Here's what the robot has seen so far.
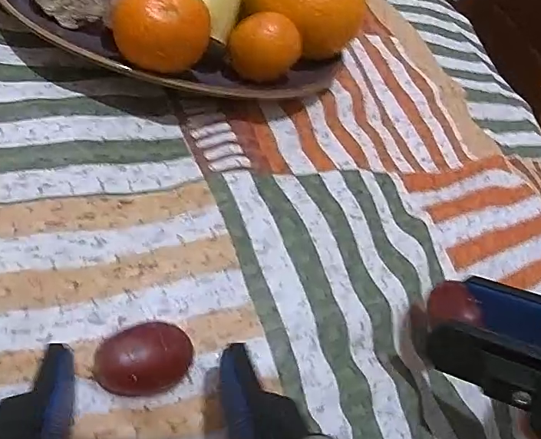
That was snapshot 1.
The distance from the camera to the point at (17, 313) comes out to 12 cm.
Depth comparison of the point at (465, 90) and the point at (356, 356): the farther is the point at (465, 90).
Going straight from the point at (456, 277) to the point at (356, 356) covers 8 cm.
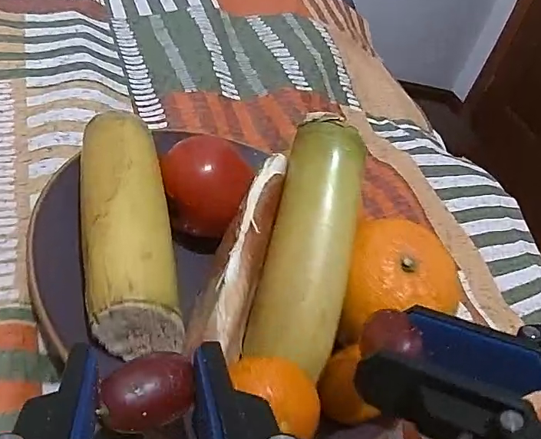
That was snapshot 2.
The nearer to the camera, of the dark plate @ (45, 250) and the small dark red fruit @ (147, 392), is the small dark red fruit.
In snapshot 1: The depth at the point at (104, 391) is 12 cm.
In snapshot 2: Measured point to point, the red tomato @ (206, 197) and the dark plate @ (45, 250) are 7 cm apart.
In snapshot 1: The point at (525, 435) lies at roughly 17 cm from the camera.
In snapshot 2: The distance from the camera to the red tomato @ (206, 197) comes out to 21 cm.
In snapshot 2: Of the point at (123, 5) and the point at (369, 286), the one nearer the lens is the point at (369, 286).
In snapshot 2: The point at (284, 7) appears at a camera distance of 46 cm.
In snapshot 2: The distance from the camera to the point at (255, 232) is 19 cm.
